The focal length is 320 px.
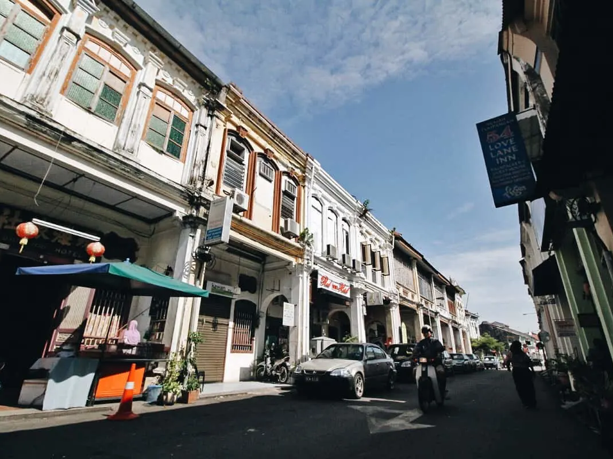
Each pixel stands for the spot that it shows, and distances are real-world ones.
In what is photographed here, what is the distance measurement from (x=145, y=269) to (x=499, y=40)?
10.9m

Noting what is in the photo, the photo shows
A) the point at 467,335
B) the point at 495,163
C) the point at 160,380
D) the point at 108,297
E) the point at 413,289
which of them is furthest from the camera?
the point at 467,335

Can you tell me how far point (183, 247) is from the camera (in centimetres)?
913

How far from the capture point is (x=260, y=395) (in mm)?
8938

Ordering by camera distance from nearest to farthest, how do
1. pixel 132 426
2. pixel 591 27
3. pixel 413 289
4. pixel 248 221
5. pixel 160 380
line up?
pixel 591 27, pixel 132 426, pixel 160 380, pixel 248 221, pixel 413 289

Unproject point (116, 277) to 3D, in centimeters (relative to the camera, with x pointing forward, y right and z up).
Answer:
(680, -406, -103)

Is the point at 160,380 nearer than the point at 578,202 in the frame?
No

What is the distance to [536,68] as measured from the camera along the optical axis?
700cm

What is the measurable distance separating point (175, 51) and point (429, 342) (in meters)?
11.3

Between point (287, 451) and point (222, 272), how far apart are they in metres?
8.85

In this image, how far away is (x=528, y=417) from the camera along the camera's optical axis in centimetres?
609

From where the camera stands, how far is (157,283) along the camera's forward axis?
6.74 meters

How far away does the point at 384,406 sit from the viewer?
7.29 m

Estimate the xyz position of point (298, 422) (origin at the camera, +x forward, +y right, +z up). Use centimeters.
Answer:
(553, -14, -338)

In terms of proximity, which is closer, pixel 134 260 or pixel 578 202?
pixel 578 202

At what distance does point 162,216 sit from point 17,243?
11.2 feet

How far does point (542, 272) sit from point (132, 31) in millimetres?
14573

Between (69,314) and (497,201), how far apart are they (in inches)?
408

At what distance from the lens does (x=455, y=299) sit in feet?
126

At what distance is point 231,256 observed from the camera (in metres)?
12.4

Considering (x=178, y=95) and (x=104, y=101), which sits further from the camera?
(x=178, y=95)

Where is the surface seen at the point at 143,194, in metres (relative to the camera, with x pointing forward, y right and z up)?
(8.46, -4.33, 0.92)

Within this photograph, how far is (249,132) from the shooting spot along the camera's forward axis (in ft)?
41.5
